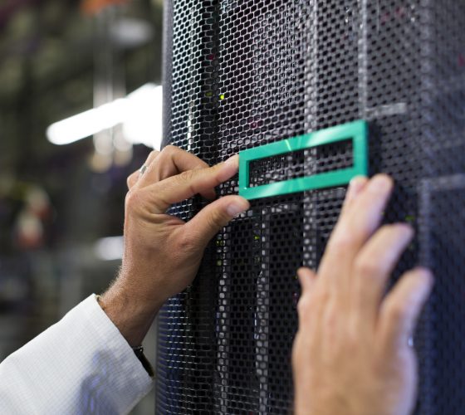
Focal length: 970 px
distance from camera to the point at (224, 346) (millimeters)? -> The depth is 1021 mm.
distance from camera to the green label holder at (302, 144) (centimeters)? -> 93.0 cm from the camera.
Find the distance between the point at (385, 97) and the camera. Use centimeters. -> Looks like 87.3 cm.
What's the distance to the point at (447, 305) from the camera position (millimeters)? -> Depth: 829 mm.
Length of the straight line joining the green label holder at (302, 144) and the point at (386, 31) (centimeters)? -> Just about 13.3 cm.
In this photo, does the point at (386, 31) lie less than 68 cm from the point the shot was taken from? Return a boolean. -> false
